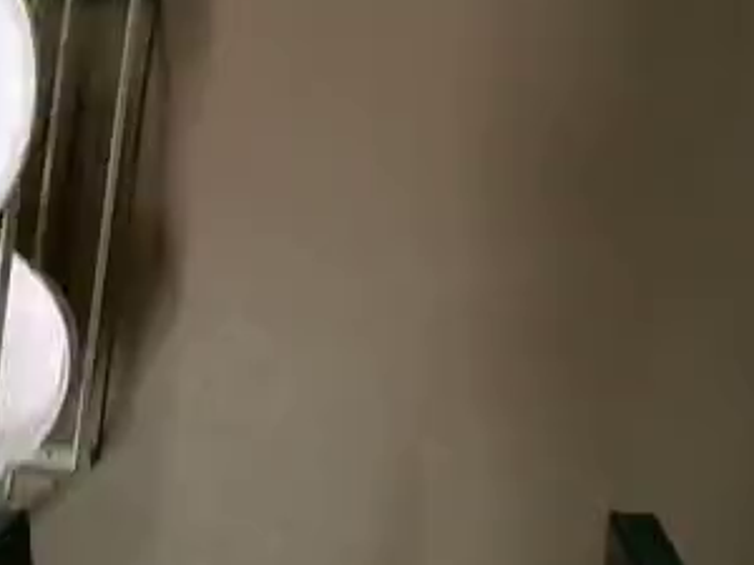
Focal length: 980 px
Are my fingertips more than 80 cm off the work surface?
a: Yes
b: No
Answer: b
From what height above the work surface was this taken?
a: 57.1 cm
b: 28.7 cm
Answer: a
